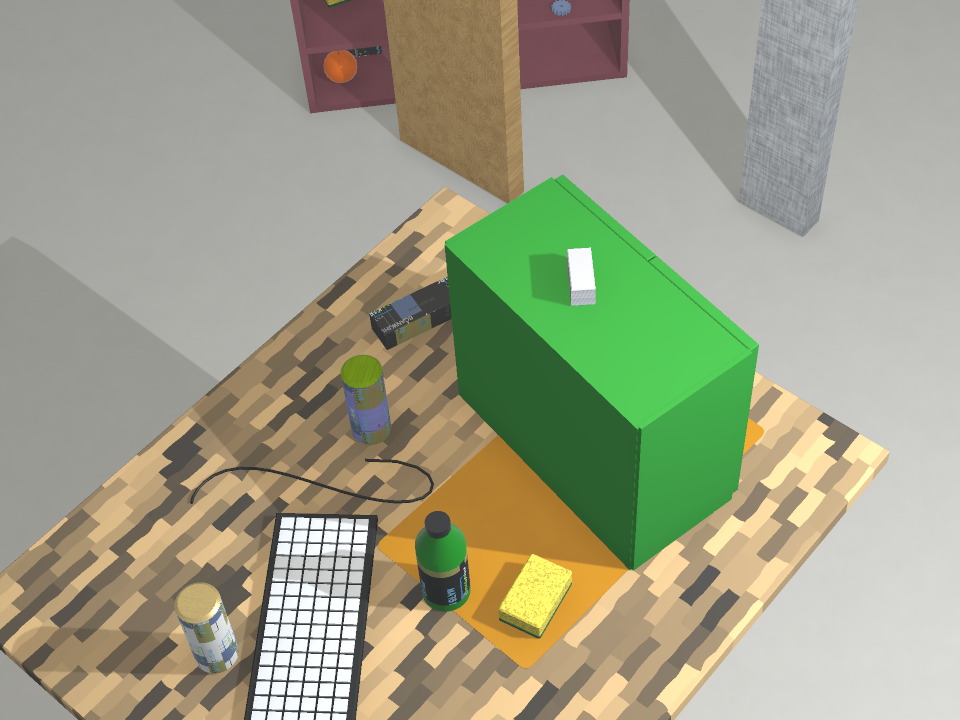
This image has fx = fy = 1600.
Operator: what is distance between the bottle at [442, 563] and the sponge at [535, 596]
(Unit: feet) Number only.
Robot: 0.4
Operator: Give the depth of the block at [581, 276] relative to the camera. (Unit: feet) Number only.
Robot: 6.0
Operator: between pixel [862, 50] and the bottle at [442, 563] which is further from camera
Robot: pixel [862, 50]
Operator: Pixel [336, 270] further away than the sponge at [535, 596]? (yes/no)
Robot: yes
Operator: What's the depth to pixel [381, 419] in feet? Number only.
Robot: 6.8
